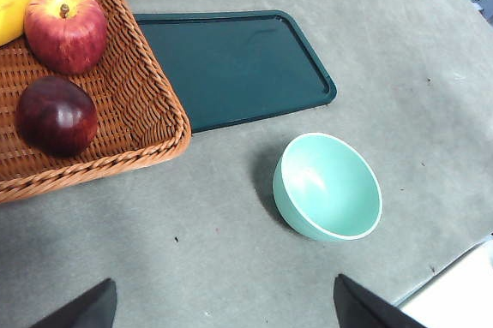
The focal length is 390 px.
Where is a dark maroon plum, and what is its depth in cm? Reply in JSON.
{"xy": [56, 116], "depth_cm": 29.6}
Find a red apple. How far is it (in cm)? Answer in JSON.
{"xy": [64, 28], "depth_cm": 32.6}
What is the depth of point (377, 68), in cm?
62.1
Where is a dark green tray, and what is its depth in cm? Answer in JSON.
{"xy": [233, 67], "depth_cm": 48.8}
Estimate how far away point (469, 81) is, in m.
0.721
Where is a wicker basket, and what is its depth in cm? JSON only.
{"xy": [147, 134], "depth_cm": 36.7}
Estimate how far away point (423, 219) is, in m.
0.508
